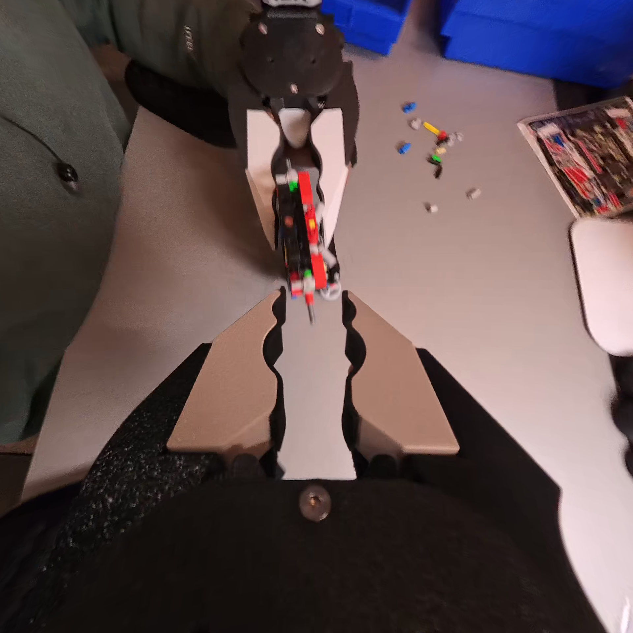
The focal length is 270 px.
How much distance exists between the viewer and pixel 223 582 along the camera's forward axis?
4.1 cm

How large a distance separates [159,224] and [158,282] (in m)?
0.067

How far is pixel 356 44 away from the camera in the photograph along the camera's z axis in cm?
36.9

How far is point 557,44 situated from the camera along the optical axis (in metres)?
0.348

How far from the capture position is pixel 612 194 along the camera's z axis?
0.347 m

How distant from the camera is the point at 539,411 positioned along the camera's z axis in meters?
0.271

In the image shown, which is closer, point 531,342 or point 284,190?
point 284,190

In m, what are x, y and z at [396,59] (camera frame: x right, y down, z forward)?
(0.113, -0.366, 0.378)

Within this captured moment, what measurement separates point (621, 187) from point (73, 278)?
0.644m

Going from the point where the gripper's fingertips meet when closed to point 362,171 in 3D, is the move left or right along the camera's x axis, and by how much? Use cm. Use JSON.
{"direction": "right", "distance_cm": 5.6}

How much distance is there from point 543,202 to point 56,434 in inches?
22.86

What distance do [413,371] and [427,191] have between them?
316 mm

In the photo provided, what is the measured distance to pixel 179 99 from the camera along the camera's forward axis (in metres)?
0.310

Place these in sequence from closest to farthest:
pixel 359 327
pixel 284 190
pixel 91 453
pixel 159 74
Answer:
1. pixel 359 327
2. pixel 284 190
3. pixel 91 453
4. pixel 159 74

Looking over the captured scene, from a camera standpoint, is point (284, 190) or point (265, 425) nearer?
point (265, 425)

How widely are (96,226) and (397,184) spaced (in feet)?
1.073

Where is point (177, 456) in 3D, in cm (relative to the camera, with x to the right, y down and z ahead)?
(-3.2, 3.2, 6.1)

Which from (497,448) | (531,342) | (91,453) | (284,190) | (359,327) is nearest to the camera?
(497,448)

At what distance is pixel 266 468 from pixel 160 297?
0.195 metres

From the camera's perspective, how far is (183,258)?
282 mm

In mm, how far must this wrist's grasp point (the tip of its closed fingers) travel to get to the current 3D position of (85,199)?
247

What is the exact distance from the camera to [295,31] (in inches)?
7.42

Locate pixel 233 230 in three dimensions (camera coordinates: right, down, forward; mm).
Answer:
(-92, -95, 294)

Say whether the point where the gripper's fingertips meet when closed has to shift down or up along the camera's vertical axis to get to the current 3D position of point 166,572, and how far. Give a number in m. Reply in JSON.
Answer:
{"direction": "down", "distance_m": 0.054}

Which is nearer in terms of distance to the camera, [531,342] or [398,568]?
[398,568]

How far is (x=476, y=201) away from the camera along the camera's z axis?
12.93 inches

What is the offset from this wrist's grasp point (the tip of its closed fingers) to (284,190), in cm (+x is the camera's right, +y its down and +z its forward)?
(-2.3, -7.5, 3.6)
